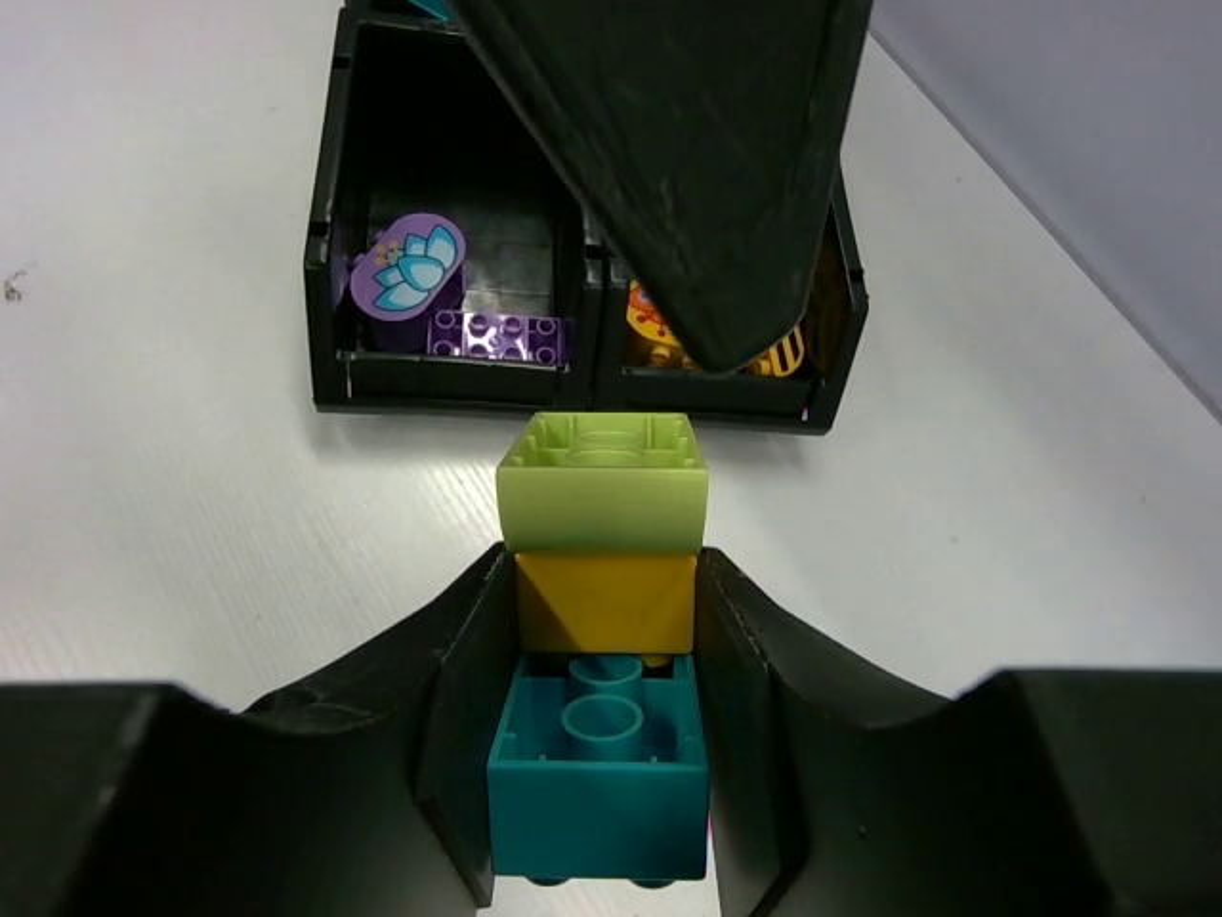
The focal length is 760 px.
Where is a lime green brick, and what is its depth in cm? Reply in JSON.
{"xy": [587, 482], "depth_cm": 11.6}
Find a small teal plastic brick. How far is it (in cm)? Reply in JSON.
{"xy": [596, 763], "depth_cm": 10.6}
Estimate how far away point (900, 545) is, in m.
0.382
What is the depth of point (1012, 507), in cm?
40.4
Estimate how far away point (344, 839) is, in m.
0.056
